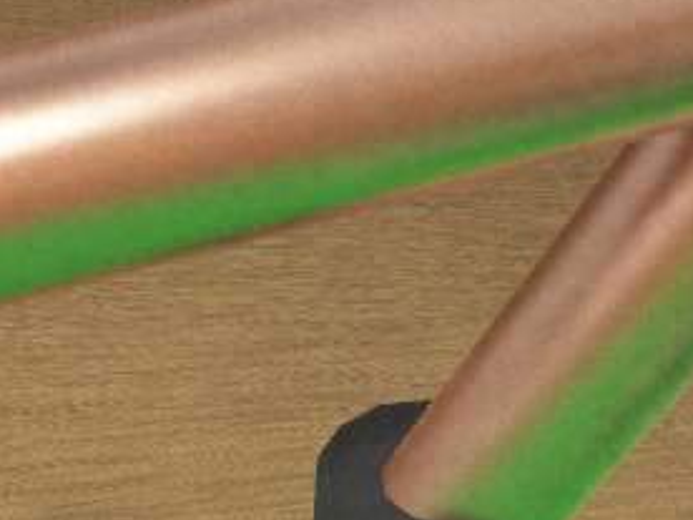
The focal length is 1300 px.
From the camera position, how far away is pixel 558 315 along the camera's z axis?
423 millimetres

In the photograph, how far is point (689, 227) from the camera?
0.40 meters

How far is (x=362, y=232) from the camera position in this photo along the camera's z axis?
2.57m

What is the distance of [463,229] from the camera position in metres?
2.70

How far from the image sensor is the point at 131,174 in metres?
0.32

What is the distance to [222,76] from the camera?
32.2 cm

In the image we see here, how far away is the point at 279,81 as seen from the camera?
323 mm
